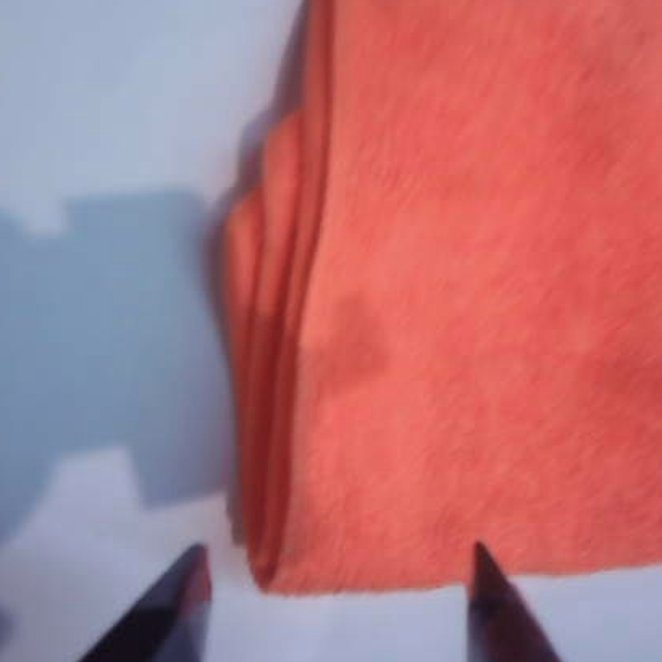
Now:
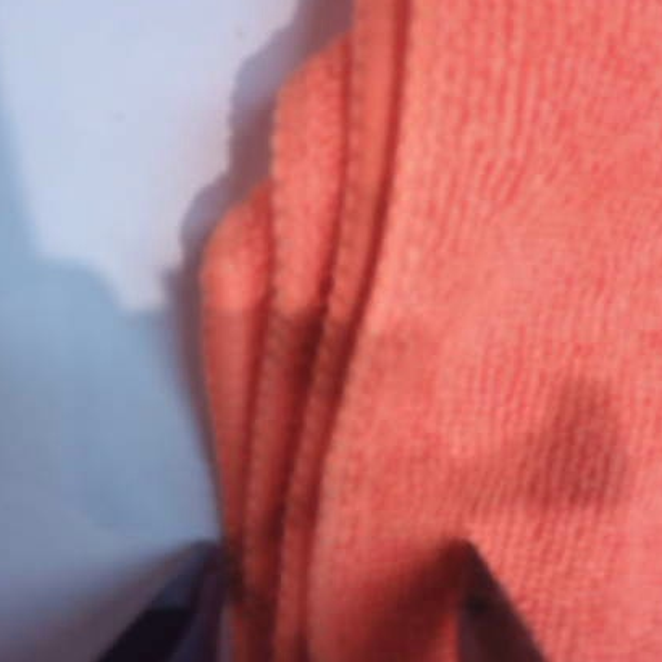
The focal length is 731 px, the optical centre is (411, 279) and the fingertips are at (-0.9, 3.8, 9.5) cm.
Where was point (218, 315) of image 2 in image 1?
[234, 258]
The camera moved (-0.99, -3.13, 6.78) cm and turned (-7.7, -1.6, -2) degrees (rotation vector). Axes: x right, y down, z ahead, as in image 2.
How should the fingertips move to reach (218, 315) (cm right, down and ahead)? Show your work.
In image 1: (234, 258)
Lens distortion: small
Without the rotation = (234, 258) rotated by (7.7, 1.6, 2) degrees = (256, 153)
Shift in y = 153 - 315 = -162 px
Pixels from centre = 153 - 279 = -126 px
Depth = (focal length * move down - pixels from centre * move ahead) / shift = (731 * (-3.13) - (-126) * 6.78) / (-162) = (-2288.03 - (-854.28)) / (-162) = -1433.75 / (-162) = 8.9 cm
Right of the camera = (x - centre x) * depth / focal length = (218 - 411) * 8.9 / 731 = -2.3 cm
Down from the camera = (y - centre y) * depth / focal length = (315 - 279) * 8.9 / 731 = 0.4 cm
From the fingertips = (right, down, depth) - fingertips = (-2.3, 0.4, 8.9) - (-0.9, 3.8, 9.5) = (-1.4, -3.4, -0.6) cm
Between the fingers? no
